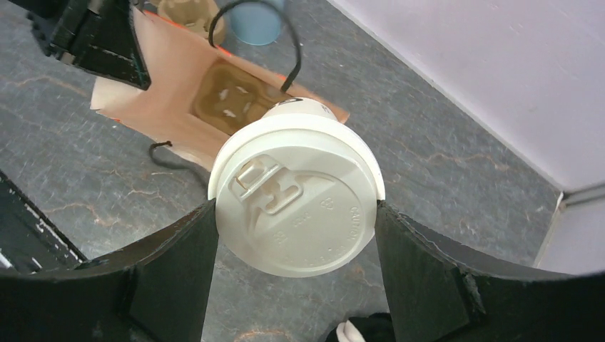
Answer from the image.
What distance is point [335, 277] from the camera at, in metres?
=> 0.504 metres
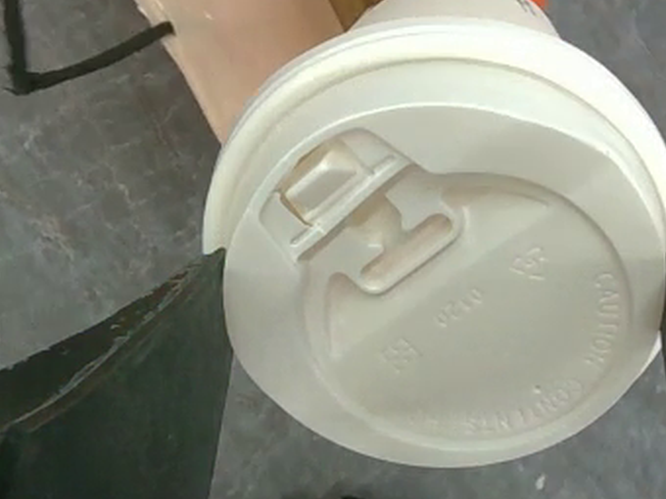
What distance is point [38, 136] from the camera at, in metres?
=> 0.451 metres
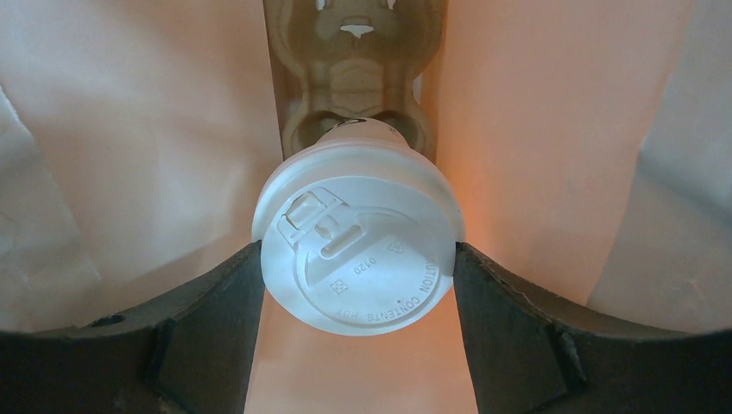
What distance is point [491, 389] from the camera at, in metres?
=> 0.102 metres
